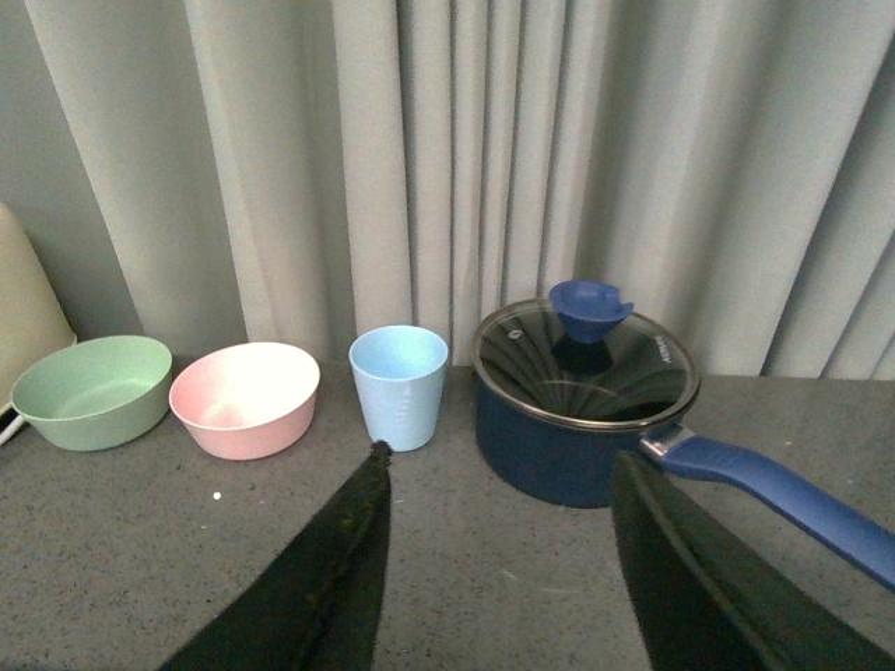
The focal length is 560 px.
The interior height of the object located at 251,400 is 4.3 cm.
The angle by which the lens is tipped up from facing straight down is 60°.
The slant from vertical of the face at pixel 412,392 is 12°.
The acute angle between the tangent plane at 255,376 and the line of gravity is 44°.
